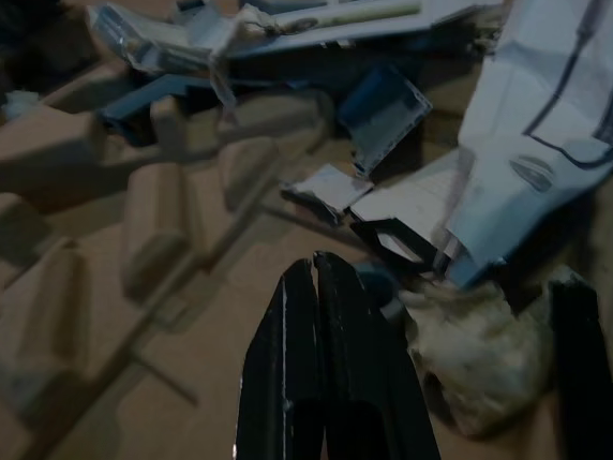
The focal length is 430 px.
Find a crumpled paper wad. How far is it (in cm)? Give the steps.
Pixel: (461, 351)
Endpoints: (476, 288), (476, 436)
Span in pixels = 436 - 288 = 148 px
True span ≈ 4.5 cm
Distance = focal length × true span / span in pixels = 430 × 4.5 / 148 = 13.1 cm
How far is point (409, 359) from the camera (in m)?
0.073
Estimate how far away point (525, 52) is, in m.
0.187
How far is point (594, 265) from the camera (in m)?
0.141
